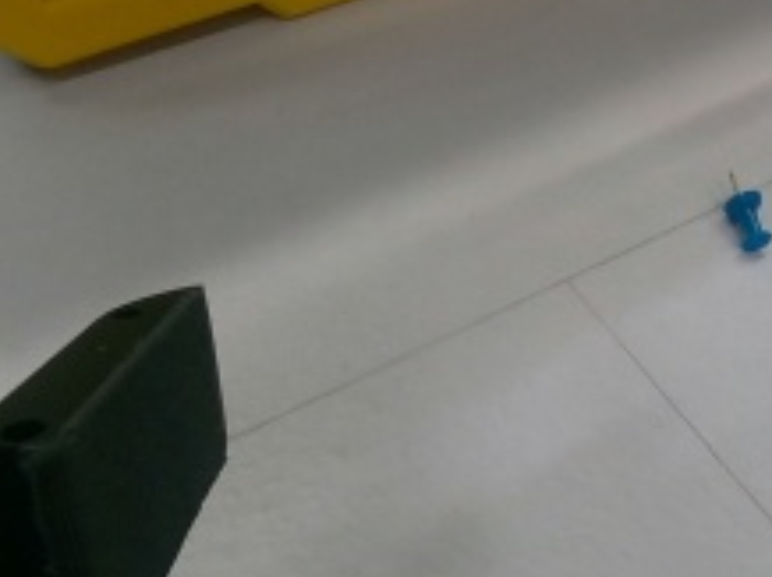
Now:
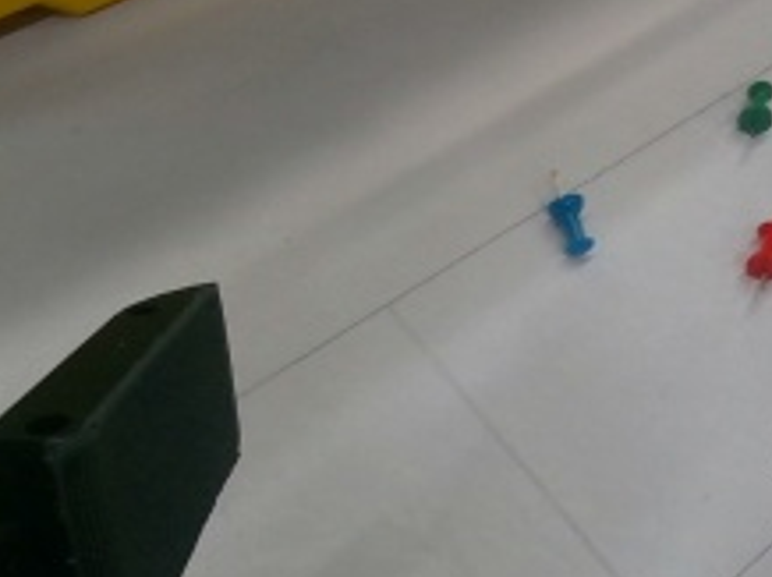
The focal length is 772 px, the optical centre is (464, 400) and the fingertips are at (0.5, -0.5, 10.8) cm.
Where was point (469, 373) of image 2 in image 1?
[646, 346]
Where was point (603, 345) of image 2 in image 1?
out of view
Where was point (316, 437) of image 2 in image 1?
[492, 392]
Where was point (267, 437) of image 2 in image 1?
[444, 389]
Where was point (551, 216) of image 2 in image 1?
[726, 214]
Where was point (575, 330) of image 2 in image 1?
[752, 318]
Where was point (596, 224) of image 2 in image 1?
[771, 225]
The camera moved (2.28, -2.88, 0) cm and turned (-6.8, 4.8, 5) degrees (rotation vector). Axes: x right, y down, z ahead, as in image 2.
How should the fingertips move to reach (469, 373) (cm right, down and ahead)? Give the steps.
Match in image 1: (646, 346)
Lens distortion: small
With the camera's turn undone = (646, 346) rotated by (6.8, -4.8, -5) degrees = (572, 241)
Parallax in y = 241 - 373 = -132 px
Pixels from centre = 241 - 400 = -159 px
Depth = (focal length · move down - pixels from centre · move ahead) / parallax = (772 · (-2.88) - (-159) · 0) / (-132) = (-2223.36 - 0) / (-132) = -2223.36 / (-132) = 16.8 cm
Right of the camera = (x - centre x) · depth / focal length = (469 - 464) · 16.8 / 772 = 0.1 cm
Down from the camera = (y - centre y) · depth / focal length = (373 - 400) · 16.8 / 772 = -0.6 cm
From the fingertips = (right, down, depth) - fingertips = (0.1, -0.6, 16.8) - (0.5, -0.5, 10.8) = (-0.4, -0.1, 6.0) cm
Between the fingers? no
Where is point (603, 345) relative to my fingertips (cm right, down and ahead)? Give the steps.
Match in image 1: out of view, so can't triangulate
Depth by eye ≈ 17.5 cm
Right of the camera = (x - centre x) · depth / focal length = (603 - 464) · 17.5 / 772 = 3.2 cm
Down from the camera = (y - centre y) · depth / focal length = (345 - 400) · 17.5 / 772 = -1.2 cm
From the fingertips = (right, down, depth) - fingertips = (3.2, -1.2, 17.5) - (0.5, -0.5, 10.8) = (2.7, -0.7, 6.7) cm
Between the fingers? no
